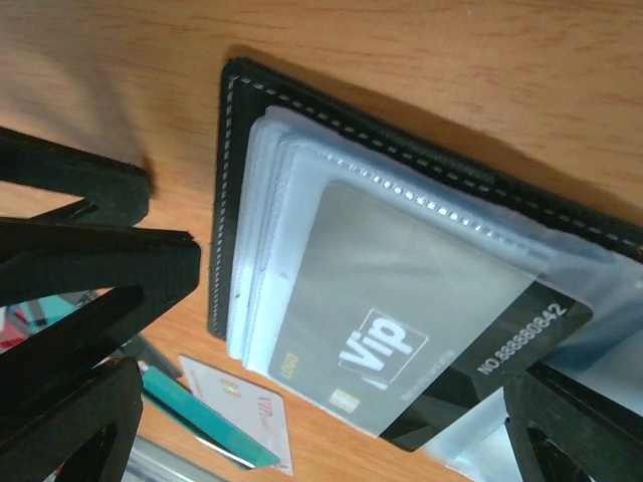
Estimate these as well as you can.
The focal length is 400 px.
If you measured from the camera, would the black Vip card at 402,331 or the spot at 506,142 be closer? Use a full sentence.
When the black Vip card at 402,331 and the spot at 506,142 are compared by distance to the camera, the closer is the spot at 506,142.

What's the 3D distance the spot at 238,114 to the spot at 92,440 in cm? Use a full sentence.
From the spot at 238,114 to the spot at 92,440 it is 7.5 centimeters.

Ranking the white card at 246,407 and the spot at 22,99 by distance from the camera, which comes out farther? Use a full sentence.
Measured from the camera, the farther of the white card at 246,407 and the spot at 22,99 is the white card at 246,407.

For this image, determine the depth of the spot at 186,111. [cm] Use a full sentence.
The distance between the lens and the spot at 186,111 is 9.4 centimeters.

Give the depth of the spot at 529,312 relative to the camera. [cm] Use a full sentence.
The image puts the spot at 529,312 at a depth of 7.4 centimeters.

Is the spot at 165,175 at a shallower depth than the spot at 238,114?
no

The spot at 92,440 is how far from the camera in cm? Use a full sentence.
Along the camera's viewing axis, the spot at 92,440 is 8.3 centimeters out.

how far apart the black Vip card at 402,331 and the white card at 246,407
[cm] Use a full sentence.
A straight line from the black Vip card at 402,331 to the white card at 246,407 would be 12.3 centimeters long.

